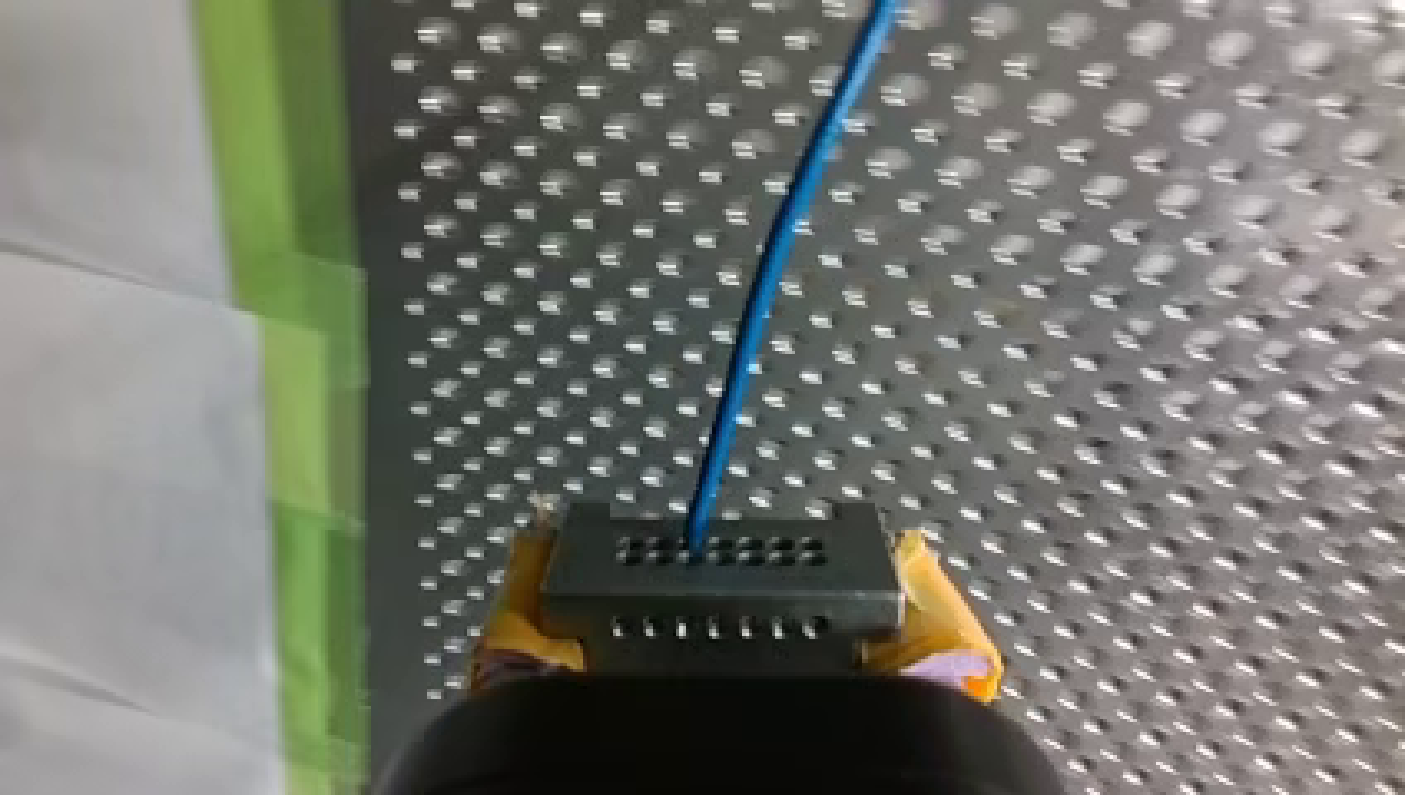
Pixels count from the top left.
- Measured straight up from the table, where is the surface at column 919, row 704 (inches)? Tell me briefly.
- Measured up from the table, the surface at column 919, row 704 is at 9.1 inches.
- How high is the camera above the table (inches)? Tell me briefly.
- The lens's height over the table is 11.6 inches.
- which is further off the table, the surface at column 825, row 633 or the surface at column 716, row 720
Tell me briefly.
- The one that's higher is the surface at column 716, row 720.
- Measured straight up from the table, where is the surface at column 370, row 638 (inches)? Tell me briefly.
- Measured up from the table, the surface at column 370, row 638 is at 0.0 inches.
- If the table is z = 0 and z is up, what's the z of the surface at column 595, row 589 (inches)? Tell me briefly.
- The surface at column 595, row 589 is 8.1 inches above the table.
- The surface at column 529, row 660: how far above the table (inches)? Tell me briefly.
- The surface at column 529, row 660 is 8.3 inches above the table.
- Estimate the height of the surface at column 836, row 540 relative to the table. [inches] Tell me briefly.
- Measured up from the table, the surface at column 836, row 540 is at 7.4 inches.
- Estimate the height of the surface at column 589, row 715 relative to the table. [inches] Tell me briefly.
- Measured up from the table, the surface at column 589, row 715 is at 9.4 inches.
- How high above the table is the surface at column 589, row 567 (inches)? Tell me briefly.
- Measured up from the table, the surface at column 589, row 567 is at 7.9 inches.
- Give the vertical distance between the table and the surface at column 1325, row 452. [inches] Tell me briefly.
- Measured up from the table, the surface at column 1325, row 452 is at 0.0 inches.
